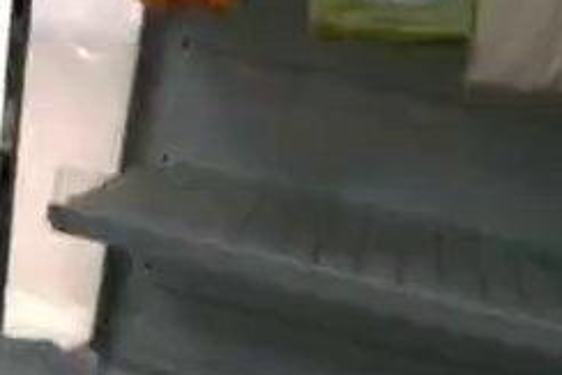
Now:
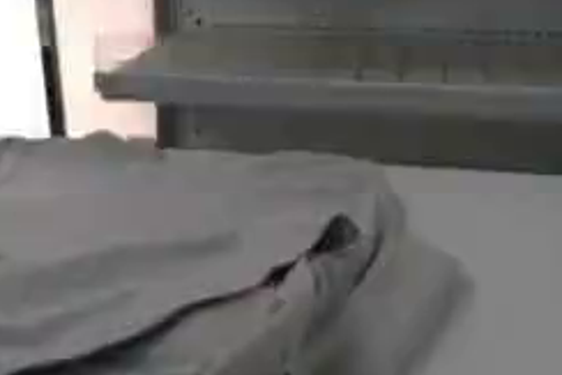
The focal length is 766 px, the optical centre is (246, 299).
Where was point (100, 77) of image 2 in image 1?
[55, 209]
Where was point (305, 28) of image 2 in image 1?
[269, 187]
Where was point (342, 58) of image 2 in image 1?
[301, 232]
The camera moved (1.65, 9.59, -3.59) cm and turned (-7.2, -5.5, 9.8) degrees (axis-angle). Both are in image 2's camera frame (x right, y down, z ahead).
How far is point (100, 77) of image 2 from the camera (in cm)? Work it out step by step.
In image 1: (55, 209)
Lens distortion: small
With the camera's turn undone = (55, 209) rotated by (7.2, 5.5, -9.8) degrees = (108, 141)
Disparity in y = 141 - 77 = 64 px
Pixels from centre = 141 - 299 = -158 px
Depth = (focal length × move down - pixels from centre × move ahead) / disparity = (766 × 9.59 - (-158) × (-3.59)) / 64 = (7345.94 - 567.22) / 64 = 6778.72 / 64 = 105.9 cm
